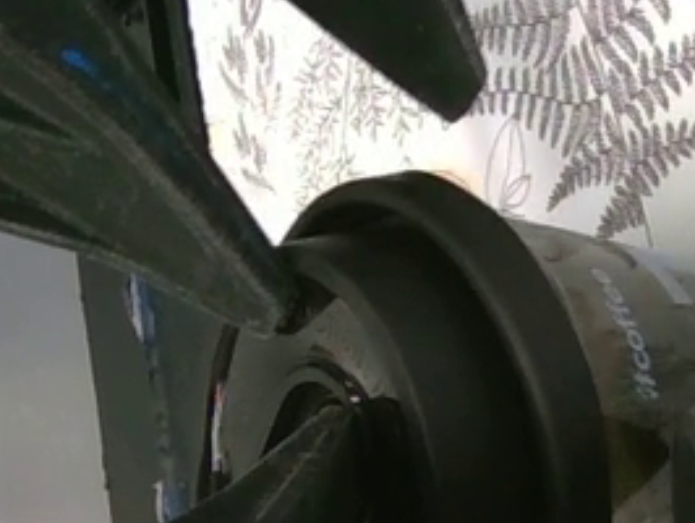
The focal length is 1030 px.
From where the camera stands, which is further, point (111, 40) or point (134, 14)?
point (134, 14)

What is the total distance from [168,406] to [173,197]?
305 millimetres

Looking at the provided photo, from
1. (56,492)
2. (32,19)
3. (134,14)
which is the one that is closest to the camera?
(32,19)

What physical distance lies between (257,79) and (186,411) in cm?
13.5

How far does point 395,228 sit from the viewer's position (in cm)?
15.6

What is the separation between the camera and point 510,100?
0.27 metres

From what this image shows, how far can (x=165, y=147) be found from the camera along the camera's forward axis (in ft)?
0.45

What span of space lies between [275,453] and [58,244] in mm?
53

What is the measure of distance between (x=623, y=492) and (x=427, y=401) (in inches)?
1.30

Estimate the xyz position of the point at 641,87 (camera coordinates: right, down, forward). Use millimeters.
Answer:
(70, -41, 238)

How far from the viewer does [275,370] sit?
0.16 m

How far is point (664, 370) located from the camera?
0.503 ft

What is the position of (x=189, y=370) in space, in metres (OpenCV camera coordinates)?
(-0.061, 0.043, 0.422)

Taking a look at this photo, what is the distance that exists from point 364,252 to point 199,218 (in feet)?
0.08

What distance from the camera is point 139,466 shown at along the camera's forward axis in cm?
45.6

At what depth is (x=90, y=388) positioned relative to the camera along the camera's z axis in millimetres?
499

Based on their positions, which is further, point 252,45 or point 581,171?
point 252,45

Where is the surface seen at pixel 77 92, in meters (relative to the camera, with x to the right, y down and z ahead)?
(-0.032, -0.020, 0.130)

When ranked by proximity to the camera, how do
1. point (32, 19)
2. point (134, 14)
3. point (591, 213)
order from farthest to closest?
point (134, 14), point (591, 213), point (32, 19)

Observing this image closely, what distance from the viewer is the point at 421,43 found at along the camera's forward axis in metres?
0.18

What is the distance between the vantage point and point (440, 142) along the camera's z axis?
29.8cm

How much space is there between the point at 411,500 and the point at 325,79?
23.2 cm

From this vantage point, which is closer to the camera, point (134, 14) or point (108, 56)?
point (108, 56)
